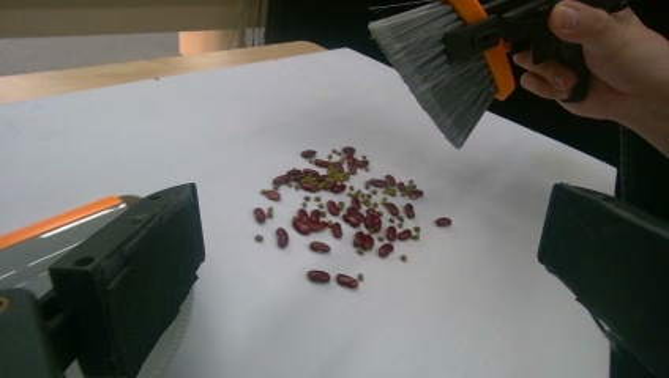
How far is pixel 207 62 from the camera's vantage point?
51.1cm

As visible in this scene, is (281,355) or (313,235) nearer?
(281,355)

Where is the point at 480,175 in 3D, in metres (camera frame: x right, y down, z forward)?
(0.168, -0.016, 0.394)

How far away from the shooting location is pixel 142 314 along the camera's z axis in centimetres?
6.5

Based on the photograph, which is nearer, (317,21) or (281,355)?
(281,355)

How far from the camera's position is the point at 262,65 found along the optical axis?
0.521m

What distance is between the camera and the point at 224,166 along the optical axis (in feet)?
1.004

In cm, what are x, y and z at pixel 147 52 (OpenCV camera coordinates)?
(-80.1, -58.5, 145.5)

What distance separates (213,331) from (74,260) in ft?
0.485

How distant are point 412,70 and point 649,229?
0.735 ft

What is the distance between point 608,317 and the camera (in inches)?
2.88

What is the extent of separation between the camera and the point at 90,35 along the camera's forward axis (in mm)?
1275

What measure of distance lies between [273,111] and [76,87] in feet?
0.712

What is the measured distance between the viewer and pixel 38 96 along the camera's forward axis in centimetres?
34.6

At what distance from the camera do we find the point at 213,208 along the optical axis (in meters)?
0.261

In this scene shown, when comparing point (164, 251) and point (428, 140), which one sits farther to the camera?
point (428, 140)

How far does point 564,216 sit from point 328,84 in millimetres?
468

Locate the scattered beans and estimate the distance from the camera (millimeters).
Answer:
(340,205), 294 millimeters
